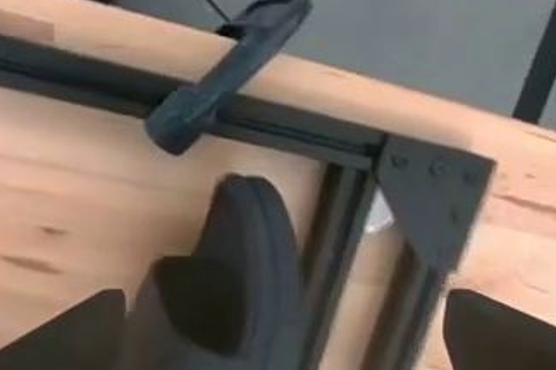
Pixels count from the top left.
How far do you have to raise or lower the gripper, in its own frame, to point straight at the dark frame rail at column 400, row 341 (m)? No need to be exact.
Down by 0.11 meters.

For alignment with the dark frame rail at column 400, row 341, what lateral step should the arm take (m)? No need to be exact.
Right by 0.07 meters.

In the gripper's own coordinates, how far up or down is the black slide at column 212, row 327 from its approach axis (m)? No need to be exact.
Down by 0.06 meters.

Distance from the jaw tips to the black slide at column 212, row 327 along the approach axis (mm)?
90 millimeters.

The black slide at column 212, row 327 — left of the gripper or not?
Yes.

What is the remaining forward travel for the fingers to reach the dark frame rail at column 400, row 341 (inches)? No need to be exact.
6 inches.

